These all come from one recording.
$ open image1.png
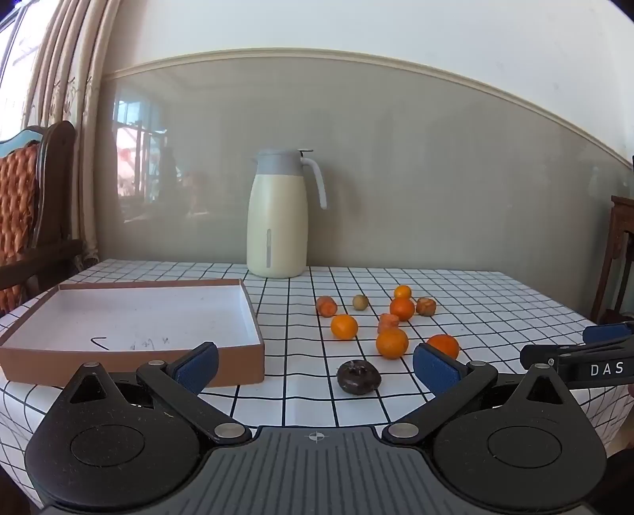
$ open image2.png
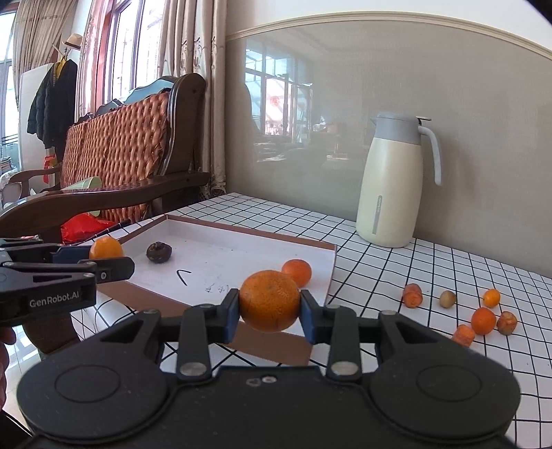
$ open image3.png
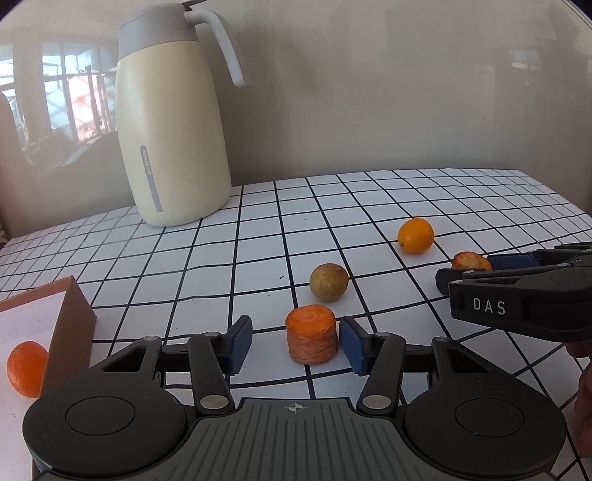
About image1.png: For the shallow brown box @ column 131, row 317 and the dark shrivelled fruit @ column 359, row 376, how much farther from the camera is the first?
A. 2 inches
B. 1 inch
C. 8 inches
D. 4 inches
D. 4 inches

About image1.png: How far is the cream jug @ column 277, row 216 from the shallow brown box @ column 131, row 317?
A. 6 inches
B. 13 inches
B. 13 inches

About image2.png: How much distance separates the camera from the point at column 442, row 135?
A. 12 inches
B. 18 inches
B. 18 inches

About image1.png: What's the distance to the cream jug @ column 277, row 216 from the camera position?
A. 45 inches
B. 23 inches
B. 23 inches

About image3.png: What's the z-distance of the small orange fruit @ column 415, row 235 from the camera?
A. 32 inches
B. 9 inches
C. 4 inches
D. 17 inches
B. 9 inches

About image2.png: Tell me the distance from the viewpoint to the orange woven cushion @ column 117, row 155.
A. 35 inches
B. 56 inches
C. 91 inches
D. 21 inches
A. 35 inches

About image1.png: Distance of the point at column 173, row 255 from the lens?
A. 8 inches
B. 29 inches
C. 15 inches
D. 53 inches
B. 29 inches

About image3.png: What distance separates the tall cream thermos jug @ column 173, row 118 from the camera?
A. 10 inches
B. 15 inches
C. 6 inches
A. 10 inches

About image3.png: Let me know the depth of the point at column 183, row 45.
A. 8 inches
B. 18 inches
A. 8 inches

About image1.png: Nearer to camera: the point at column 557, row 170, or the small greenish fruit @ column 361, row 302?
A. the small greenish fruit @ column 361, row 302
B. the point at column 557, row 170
A. the small greenish fruit @ column 361, row 302

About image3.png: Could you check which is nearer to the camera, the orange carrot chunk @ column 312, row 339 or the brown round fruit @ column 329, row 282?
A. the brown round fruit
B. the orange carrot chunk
B. the orange carrot chunk

